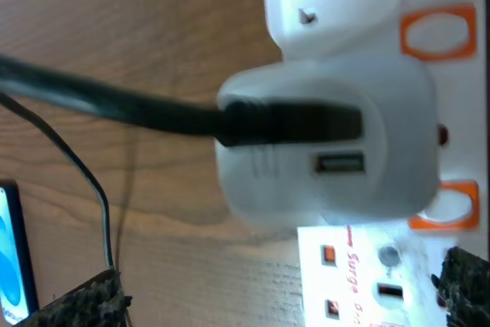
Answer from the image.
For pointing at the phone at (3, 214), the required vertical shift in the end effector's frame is down.
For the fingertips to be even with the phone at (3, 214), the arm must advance 19.2cm.
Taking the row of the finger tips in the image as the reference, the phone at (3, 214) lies above it.
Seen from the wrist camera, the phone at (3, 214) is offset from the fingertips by 26.8cm left.
